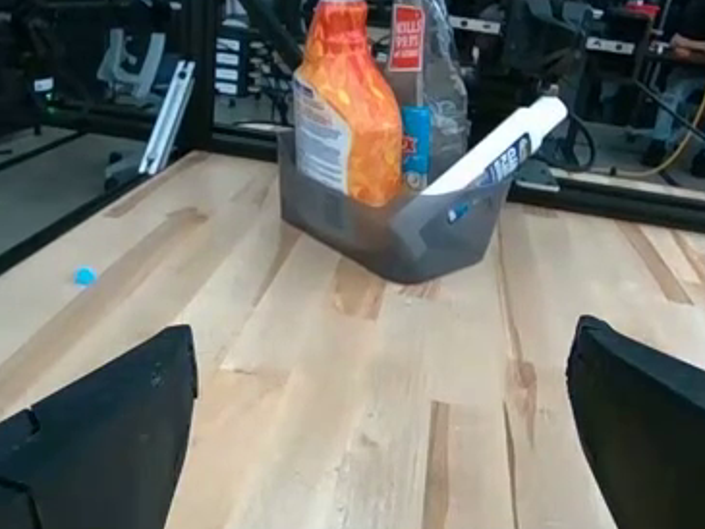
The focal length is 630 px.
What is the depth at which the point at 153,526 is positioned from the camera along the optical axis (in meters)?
0.087

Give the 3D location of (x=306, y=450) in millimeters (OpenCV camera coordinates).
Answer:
(-25, 98, 333)

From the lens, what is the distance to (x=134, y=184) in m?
0.651

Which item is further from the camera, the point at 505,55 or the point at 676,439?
the point at 505,55

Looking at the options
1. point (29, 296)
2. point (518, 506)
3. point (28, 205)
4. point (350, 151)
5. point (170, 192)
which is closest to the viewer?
point (518, 506)

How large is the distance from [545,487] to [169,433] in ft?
0.942

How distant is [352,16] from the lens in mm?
480

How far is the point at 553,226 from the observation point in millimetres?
692

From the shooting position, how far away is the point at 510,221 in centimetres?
69.6

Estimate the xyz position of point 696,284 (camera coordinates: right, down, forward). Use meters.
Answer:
(0.321, 0.019, 0.596)

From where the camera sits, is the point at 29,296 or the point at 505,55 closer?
the point at 29,296

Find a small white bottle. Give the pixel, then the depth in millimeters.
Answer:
(495, 145), 519 millimeters

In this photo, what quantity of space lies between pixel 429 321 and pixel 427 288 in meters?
0.055

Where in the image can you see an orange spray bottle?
(340, 83)

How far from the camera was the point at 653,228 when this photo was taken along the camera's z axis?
2.401 feet

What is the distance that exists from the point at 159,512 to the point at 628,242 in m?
0.678

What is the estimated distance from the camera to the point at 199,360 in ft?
1.290

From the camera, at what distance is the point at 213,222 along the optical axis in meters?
0.588

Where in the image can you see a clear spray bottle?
(433, 74)

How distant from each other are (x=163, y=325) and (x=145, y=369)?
35.0 cm
